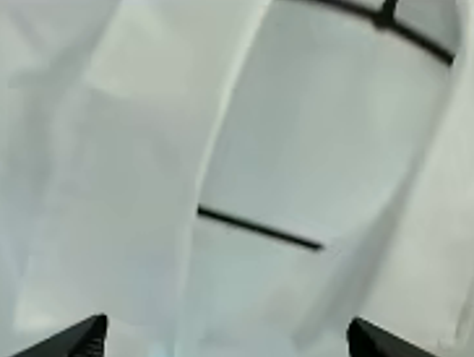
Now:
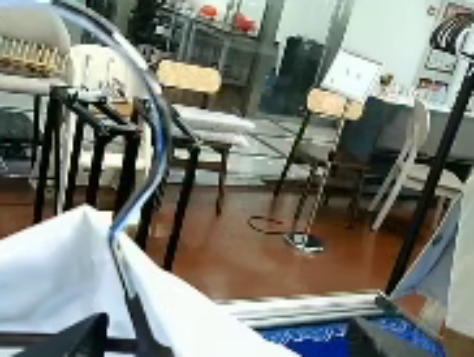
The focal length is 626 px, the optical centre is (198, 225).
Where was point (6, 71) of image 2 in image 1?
out of view
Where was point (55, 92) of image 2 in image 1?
out of view
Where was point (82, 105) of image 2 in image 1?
out of view
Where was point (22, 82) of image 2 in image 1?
out of view
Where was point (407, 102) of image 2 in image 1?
out of view
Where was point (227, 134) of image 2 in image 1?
out of view
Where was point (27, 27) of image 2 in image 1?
out of view
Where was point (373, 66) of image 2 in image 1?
out of view
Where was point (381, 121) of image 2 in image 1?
out of view
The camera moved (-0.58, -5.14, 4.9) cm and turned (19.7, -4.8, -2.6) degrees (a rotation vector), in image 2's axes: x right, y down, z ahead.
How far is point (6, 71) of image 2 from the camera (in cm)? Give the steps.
Same point in image 1: out of view, so can't triangulate
Estimated depth ≈ 264.4 cm
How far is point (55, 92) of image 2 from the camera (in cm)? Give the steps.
Same point in image 1: out of view, so can't triangulate
Estimated depth ≈ 230.4 cm
